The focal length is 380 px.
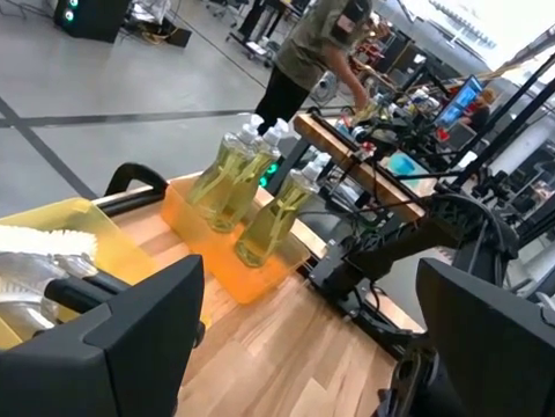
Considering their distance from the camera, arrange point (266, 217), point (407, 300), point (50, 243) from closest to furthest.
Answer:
1. point (50, 243)
2. point (266, 217)
3. point (407, 300)

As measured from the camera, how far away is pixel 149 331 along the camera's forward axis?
0.237ft

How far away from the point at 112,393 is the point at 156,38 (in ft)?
15.746

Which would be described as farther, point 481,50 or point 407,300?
point 481,50

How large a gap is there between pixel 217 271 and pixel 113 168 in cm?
173.5

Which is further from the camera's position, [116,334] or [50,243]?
[50,243]

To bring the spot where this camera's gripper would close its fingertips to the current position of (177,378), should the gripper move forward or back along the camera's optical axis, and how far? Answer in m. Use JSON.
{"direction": "back", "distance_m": 0.021}

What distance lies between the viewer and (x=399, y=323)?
2.771 feet

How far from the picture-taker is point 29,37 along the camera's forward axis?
106.97 inches

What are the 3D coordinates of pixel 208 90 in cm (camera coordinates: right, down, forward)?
(-71.9, -122.9, 394.6)

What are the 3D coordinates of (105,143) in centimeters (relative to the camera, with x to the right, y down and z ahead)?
(-103.9, -39.5, 228.0)

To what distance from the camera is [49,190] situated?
68.50 inches

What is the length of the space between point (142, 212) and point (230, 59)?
5.009 m

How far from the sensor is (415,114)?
203.3 cm

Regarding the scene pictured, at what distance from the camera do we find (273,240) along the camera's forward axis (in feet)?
2.317

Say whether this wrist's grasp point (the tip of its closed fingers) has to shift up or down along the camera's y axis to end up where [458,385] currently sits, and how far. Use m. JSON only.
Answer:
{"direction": "down", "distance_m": 0.021}

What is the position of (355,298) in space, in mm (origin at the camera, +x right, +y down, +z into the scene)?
(165, 189, 788)

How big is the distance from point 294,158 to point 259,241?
123.8cm

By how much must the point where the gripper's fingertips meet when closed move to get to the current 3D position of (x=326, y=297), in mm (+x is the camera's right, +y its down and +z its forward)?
(90, 163, 663)

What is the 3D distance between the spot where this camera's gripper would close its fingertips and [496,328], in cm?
4.8

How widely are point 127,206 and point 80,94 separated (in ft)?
7.535

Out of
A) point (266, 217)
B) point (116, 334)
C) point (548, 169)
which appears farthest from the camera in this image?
point (548, 169)

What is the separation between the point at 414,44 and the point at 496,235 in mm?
4871

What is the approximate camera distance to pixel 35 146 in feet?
6.264

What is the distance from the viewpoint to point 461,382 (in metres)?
0.085

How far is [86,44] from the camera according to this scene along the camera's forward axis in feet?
10.340

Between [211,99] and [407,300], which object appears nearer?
[407,300]
